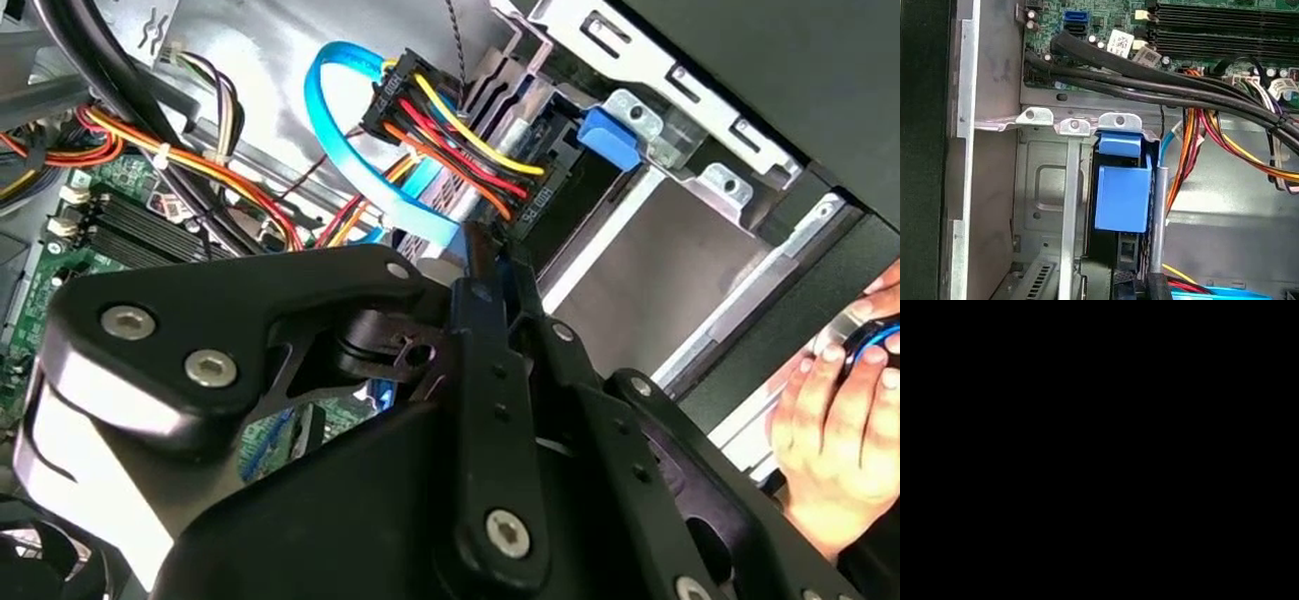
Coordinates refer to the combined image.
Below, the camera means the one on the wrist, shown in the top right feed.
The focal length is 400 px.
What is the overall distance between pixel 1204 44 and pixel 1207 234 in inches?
5.85

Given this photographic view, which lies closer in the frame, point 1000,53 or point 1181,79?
point 1181,79

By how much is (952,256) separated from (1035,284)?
12.9 centimetres

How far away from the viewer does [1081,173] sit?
0.558 feet

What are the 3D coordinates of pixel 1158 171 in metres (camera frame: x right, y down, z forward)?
(0.025, 0.009, 0.171)

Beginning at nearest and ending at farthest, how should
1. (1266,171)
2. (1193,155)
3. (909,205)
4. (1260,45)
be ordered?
(909,205)
(1266,171)
(1193,155)
(1260,45)

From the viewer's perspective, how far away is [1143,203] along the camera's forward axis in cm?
16.3

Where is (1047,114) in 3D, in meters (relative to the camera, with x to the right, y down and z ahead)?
(-0.021, -0.014, 0.161)

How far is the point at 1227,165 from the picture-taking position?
0.32 meters

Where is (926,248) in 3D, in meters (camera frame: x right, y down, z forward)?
(-0.064, 0.037, 0.153)

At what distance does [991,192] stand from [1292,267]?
24.1 centimetres

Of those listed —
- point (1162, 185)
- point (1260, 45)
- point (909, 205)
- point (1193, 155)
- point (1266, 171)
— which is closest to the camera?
point (909, 205)

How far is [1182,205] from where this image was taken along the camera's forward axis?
0.32 metres

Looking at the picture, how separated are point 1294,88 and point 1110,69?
137mm

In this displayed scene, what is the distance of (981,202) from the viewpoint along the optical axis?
24.3 centimetres

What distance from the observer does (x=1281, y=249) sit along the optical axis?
319 mm

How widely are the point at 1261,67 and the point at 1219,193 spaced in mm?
105

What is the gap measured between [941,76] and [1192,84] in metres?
0.14

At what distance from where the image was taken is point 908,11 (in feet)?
0.47

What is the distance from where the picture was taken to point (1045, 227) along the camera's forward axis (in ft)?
1.07

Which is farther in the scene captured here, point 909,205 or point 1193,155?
point 1193,155

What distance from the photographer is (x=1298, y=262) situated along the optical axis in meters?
0.32
